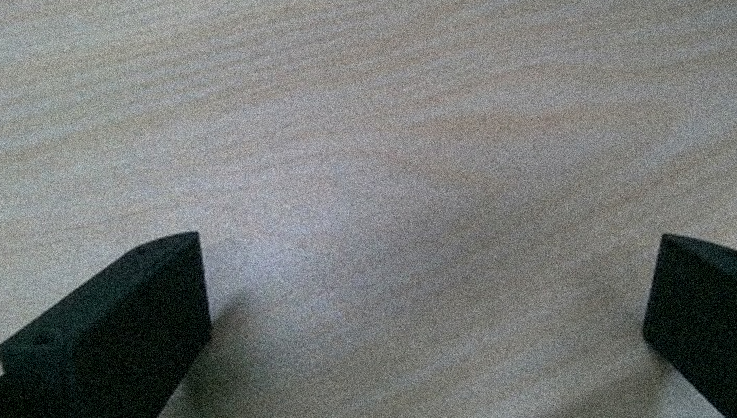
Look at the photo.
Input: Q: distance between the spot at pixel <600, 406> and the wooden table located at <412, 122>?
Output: Around 0.116 m.
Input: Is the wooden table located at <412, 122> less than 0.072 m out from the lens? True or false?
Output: false
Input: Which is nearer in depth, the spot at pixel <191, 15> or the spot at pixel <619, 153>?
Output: The spot at pixel <619, 153> sits closer.
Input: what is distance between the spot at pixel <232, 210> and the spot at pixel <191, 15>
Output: I'd say 0.108 m.
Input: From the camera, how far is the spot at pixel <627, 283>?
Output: 0.145 m, roughly.
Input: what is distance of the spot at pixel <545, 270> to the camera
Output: The depth is 0.148 m.
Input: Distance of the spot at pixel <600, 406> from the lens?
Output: It's roughly 0.126 m from the lens.
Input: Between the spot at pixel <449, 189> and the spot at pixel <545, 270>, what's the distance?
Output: ~0.043 m
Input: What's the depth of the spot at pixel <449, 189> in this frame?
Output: Roughly 0.164 m from the viewpoint.
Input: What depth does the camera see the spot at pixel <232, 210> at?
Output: It's roughly 0.162 m from the lens.
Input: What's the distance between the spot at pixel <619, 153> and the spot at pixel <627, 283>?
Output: Estimated: 0.053 m.
